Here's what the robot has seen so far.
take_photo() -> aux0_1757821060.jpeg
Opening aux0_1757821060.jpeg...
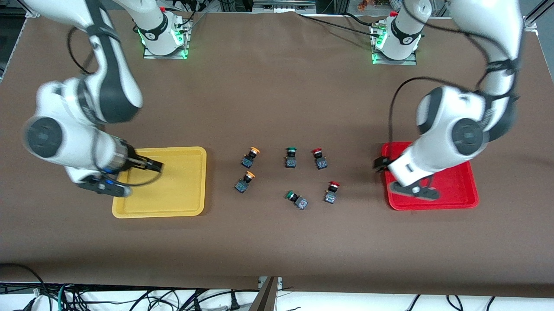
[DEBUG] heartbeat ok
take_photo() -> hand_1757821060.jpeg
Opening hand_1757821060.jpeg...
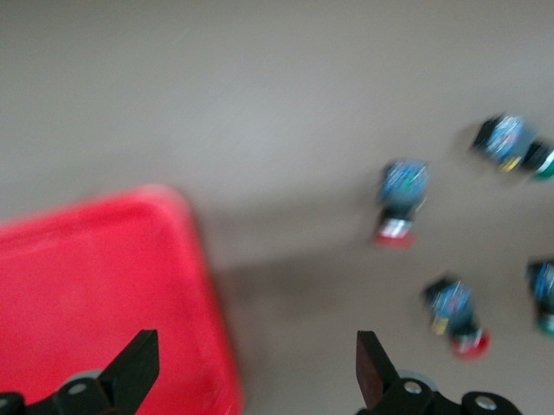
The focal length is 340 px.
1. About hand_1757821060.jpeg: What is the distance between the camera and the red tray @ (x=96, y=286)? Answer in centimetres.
Around 34.7 cm
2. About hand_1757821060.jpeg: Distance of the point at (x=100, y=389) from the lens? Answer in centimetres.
Around 10.3 cm
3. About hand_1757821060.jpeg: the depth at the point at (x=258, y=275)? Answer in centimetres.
Around 36.1 cm
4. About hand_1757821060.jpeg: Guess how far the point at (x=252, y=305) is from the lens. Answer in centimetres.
Around 36.4 cm
